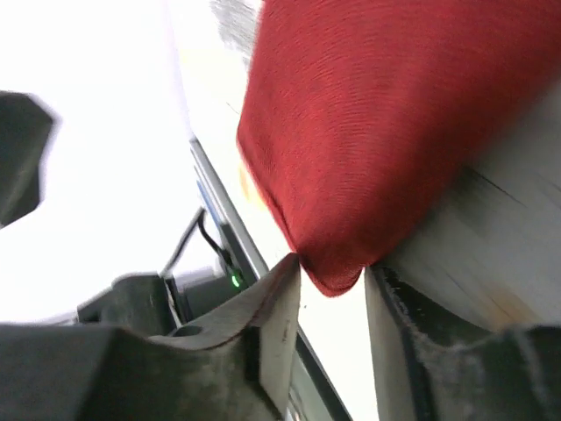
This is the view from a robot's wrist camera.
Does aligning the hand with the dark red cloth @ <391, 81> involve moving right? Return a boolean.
True
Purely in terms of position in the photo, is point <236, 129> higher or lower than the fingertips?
Higher
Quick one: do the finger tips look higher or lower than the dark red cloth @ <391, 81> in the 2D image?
Lower
